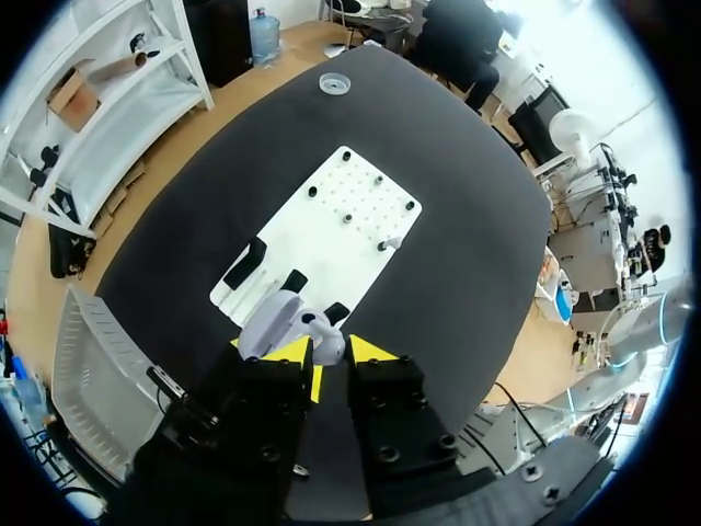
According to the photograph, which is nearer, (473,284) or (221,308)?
(221,308)

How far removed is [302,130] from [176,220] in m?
0.242

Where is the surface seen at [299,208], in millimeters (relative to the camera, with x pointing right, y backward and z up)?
(-50, -306, 63)

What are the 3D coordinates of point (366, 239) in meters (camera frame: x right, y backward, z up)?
(0.040, -0.314, 0.022)

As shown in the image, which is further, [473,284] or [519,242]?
[519,242]

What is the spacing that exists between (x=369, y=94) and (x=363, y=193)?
234 millimetres

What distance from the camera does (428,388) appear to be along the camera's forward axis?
0.973ft

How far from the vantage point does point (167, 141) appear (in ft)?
3.340

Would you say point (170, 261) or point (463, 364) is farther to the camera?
point (463, 364)

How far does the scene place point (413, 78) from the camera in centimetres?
41.1

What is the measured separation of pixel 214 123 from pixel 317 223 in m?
1.294

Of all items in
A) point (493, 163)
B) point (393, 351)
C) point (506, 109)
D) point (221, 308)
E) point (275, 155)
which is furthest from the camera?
point (506, 109)

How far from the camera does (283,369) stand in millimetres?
78

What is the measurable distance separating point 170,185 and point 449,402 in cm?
57.9

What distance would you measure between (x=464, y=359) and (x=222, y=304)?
0.379 m

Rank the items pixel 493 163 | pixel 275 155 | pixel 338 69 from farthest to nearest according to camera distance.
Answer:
pixel 493 163 > pixel 338 69 > pixel 275 155

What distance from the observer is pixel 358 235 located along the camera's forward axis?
1.026ft

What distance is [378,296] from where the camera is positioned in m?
0.307

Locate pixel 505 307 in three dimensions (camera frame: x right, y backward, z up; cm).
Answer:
(31.8, -34.5, -9.8)

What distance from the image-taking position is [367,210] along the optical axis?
0.321m

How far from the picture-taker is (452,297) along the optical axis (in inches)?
12.88

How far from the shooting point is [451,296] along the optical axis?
0.327 metres

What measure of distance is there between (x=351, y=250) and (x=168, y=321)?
0.927ft
